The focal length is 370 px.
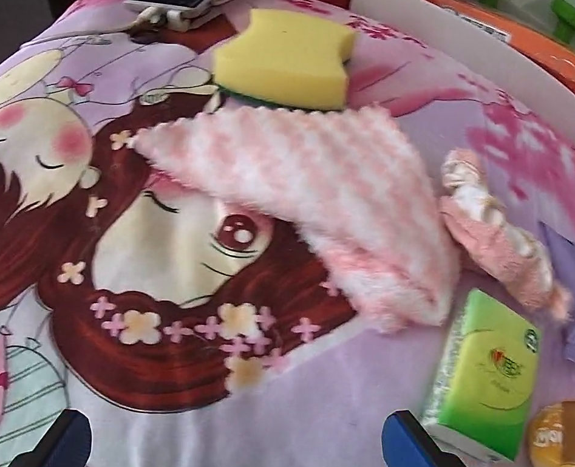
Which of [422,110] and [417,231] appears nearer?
[417,231]

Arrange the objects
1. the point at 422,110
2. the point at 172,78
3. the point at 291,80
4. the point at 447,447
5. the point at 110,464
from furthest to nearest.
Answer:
the point at 422,110 > the point at 172,78 > the point at 291,80 > the point at 447,447 > the point at 110,464

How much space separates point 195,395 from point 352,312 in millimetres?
75

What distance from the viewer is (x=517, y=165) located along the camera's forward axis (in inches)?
9.59

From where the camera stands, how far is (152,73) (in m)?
0.217

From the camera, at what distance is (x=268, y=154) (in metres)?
0.171

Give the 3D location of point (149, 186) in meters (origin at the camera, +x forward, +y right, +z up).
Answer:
(0.177, -0.067, 0.025)

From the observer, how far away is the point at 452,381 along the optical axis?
130 mm

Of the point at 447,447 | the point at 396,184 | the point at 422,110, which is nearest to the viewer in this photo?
the point at 447,447

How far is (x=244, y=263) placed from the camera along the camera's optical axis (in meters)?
0.165

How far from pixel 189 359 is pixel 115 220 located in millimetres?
77

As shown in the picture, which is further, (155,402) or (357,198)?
(357,198)

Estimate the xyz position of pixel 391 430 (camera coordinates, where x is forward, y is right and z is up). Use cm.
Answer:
(10.1, 3.4, -5.9)

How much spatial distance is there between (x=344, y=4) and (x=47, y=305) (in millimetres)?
404

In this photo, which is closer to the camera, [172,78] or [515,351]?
[515,351]

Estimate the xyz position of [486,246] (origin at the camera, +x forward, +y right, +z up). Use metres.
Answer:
(0.151, 0.089, -0.002)

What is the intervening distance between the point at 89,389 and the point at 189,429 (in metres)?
0.045

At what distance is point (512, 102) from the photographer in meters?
0.302

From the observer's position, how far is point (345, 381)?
5.60 inches

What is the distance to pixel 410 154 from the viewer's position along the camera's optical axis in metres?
0.188

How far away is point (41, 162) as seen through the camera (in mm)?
171

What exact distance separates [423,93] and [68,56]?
10.13 inches

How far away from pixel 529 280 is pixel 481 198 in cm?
4.4
